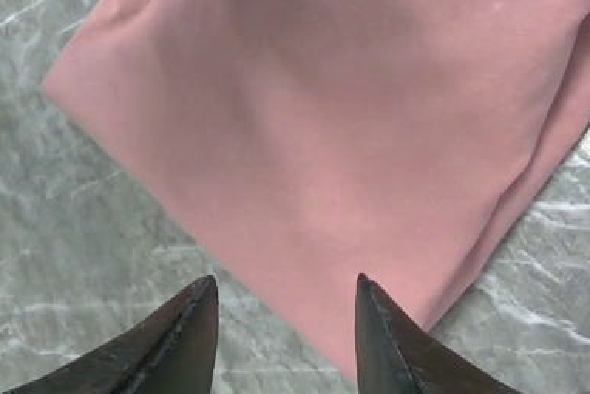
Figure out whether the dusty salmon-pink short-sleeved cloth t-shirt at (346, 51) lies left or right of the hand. right
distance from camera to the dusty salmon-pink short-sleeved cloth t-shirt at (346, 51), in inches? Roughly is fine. 10
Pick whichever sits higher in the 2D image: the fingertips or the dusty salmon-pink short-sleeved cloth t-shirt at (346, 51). the dusty salmon-pink short-sleeved cloth t-shirt at (346, 51)
